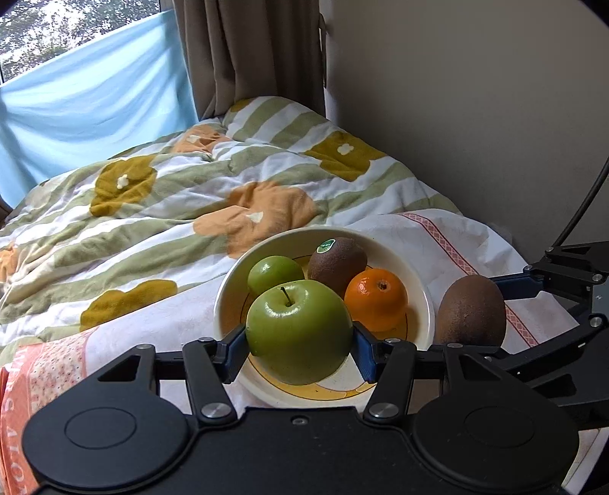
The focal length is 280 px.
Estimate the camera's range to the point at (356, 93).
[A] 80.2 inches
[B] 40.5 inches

[B]

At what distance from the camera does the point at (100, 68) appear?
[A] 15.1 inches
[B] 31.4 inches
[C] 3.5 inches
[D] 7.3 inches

[B]

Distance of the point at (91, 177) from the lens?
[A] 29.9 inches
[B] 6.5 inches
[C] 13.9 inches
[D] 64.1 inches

[A]

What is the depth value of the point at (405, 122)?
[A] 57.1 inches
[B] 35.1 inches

[B]

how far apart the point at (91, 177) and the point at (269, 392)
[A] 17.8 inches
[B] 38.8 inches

[B]

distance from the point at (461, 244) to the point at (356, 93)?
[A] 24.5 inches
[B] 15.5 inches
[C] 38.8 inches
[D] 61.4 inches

[C]

